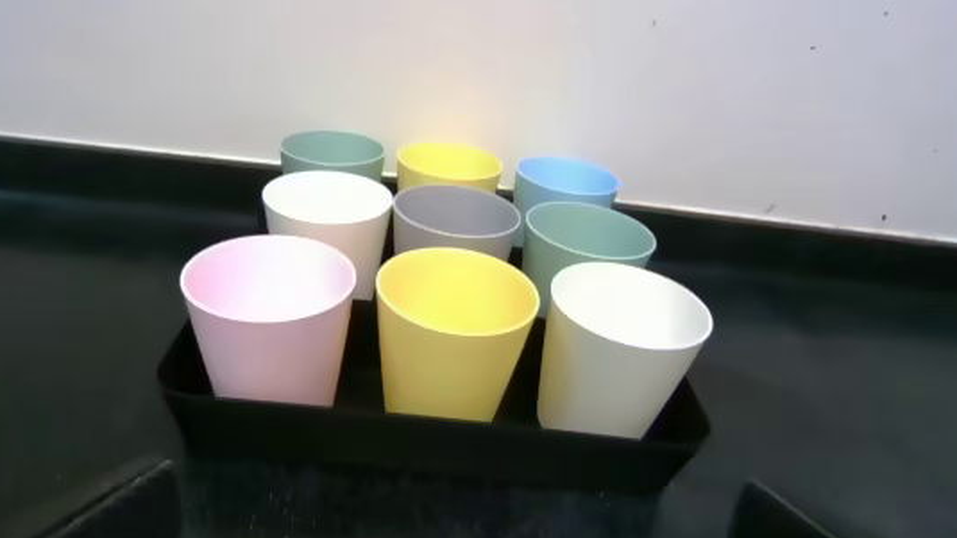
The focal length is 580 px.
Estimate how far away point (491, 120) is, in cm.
47.7
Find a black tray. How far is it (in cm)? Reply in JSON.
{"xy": [349, 435], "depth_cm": 27.2}
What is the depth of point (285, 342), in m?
0.25
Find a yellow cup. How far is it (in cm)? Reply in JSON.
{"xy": [457, 295], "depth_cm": 30.4}
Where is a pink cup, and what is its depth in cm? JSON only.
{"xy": [269, 283], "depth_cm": 29.3}
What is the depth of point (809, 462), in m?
0.33
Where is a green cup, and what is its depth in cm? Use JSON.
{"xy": [313, 151], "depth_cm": 45.1}
